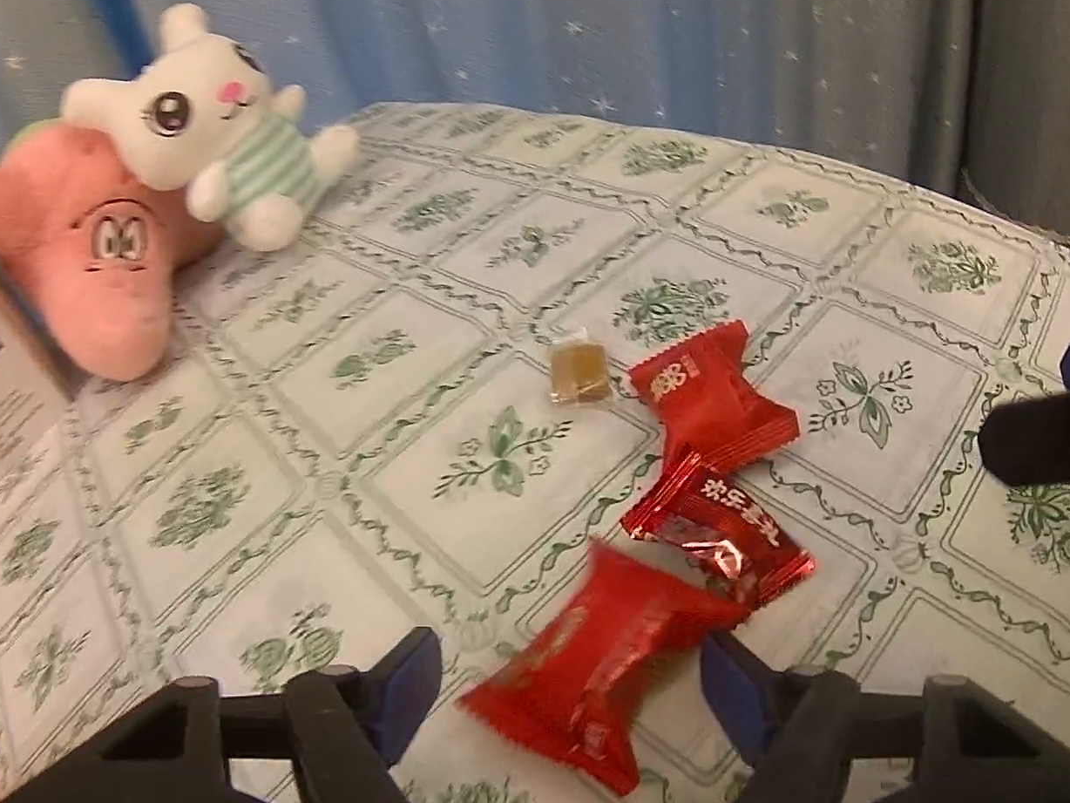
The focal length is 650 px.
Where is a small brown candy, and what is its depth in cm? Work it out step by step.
Position in the image: (579, 370)
Endpoints: (549, 371), (608, 363)
Size in the image = √((608 − 549)² + (371 − 363)²) = 60 px
Actual size ≈ 2.2 cm
Depth = focal length × actual size / size in the image = 650 × 2.2 / 60 = 23.8 cm
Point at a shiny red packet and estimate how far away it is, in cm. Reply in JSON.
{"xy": [717, 533], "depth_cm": 17.9}
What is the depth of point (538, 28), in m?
0.626
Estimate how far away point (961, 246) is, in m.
0.262
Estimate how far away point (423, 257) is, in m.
0.324
